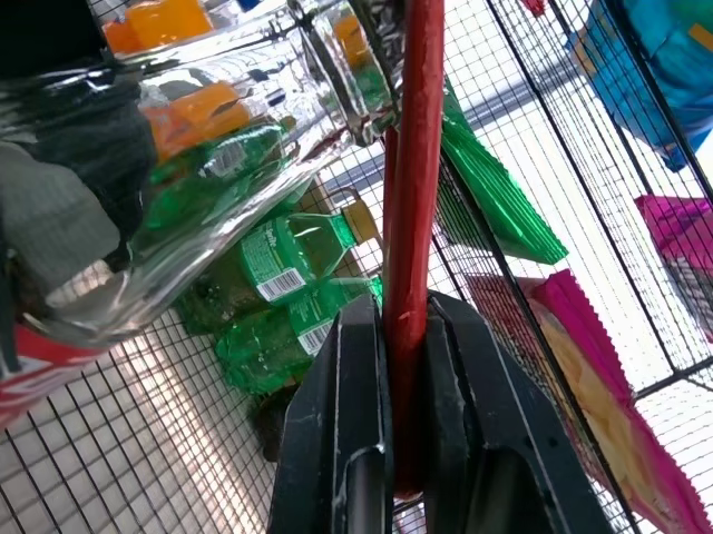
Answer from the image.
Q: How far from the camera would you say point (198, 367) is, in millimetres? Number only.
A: 306
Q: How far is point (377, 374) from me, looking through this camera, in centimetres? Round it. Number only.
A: 7
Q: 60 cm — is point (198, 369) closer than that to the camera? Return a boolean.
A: True
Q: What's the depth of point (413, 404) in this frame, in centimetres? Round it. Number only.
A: 7
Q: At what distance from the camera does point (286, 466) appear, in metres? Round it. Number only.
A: 0.06
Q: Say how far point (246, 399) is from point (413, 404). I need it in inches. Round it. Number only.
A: 12
